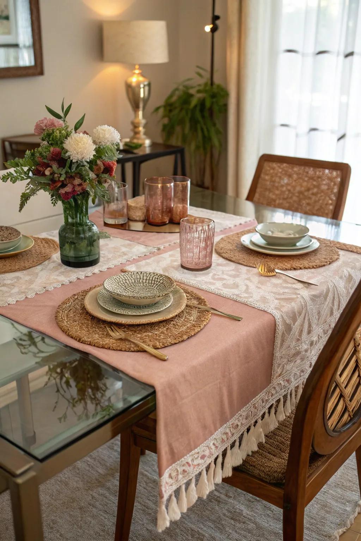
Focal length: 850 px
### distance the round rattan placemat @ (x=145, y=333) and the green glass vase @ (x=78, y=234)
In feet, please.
1.6 ft.

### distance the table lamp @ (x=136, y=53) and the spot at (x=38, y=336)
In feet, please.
9.0 ft.

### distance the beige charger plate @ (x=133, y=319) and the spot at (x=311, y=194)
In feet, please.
4.5 ft.

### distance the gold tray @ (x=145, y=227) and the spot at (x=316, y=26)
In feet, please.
6.9 ft.

